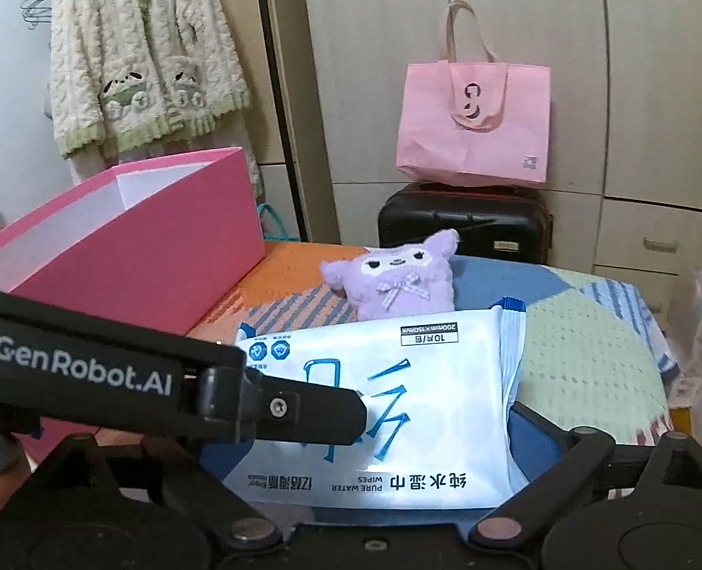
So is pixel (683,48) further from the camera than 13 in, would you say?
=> Yes.
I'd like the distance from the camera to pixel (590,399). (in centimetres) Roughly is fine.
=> Roughly 20 cm.
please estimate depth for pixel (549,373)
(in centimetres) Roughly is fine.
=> Roughly 22 cm.
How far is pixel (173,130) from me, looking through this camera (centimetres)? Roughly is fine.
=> Roughly 97 cm.
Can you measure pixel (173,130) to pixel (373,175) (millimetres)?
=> Roughly 539 mm.
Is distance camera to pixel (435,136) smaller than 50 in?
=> Yes.
